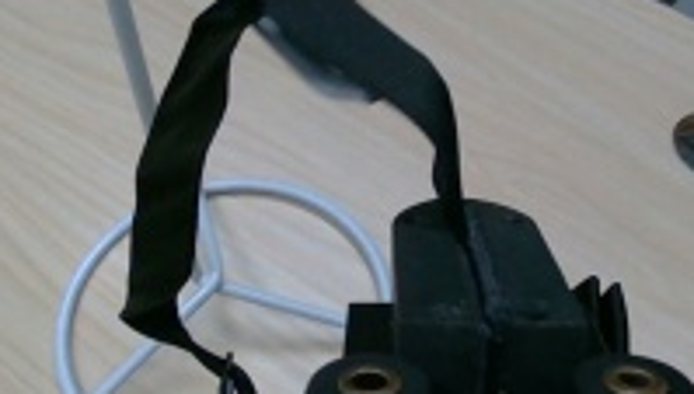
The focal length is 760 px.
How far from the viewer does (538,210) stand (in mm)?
346

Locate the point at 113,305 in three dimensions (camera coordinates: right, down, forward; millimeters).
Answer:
(-96, 45, 317)

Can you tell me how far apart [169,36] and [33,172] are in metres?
0.11

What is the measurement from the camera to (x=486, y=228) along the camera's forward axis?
0.11 metres

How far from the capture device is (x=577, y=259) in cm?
33.1

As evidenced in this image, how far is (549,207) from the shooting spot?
34.7cm

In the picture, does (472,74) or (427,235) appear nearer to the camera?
(427,235)

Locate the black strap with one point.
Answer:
[172, 148]

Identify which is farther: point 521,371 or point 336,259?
point 336,259

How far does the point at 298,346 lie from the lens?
0.31 meters

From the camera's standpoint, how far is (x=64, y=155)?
365 mm

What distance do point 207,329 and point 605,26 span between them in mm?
275

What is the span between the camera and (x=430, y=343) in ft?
0.27

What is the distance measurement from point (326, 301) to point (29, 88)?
19.4 centimetres

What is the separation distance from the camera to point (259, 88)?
1.284 feet

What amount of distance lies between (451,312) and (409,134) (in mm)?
294

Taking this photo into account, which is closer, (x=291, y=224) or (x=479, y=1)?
(x=291, y=224)

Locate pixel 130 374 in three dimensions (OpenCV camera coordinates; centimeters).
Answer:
(-8.4, 6.9, 29.8)
